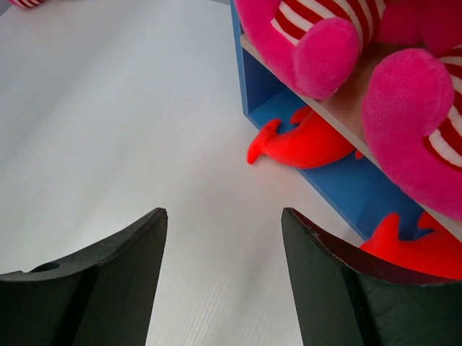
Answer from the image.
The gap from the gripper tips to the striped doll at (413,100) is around 4 in.
